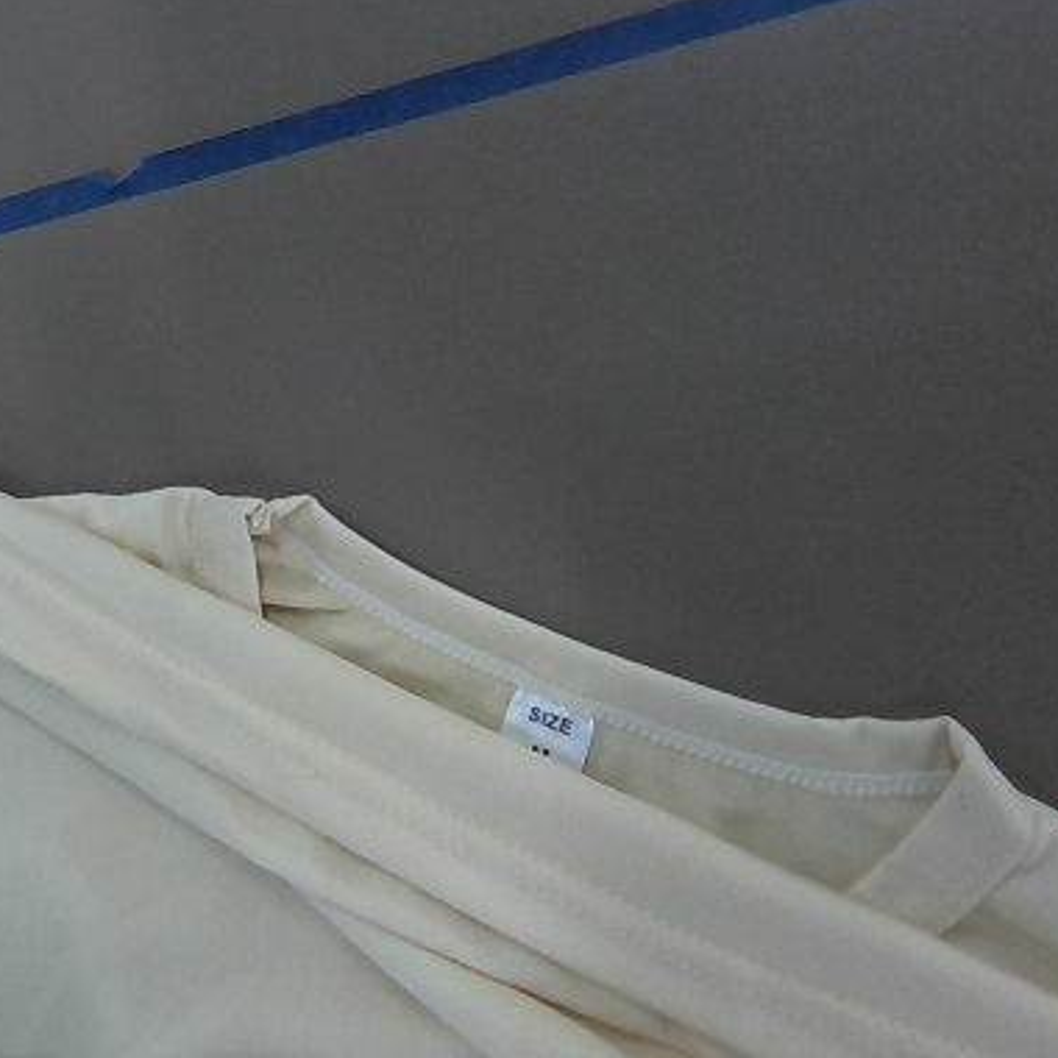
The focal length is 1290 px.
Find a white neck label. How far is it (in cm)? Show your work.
Location: (538, 722)
Edge pixels: (509, 711), (588, 745)
Span in pixels = √((588 − 509)² + (745 − 711)²) = 86 px
Real span ≈ 1.9 cm
Depth = focal length × real span / span in pixels = 1290 × 1.9 / 86 = 28.5 cm
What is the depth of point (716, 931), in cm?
26.7
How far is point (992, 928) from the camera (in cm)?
26.3
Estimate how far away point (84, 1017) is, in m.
0.328
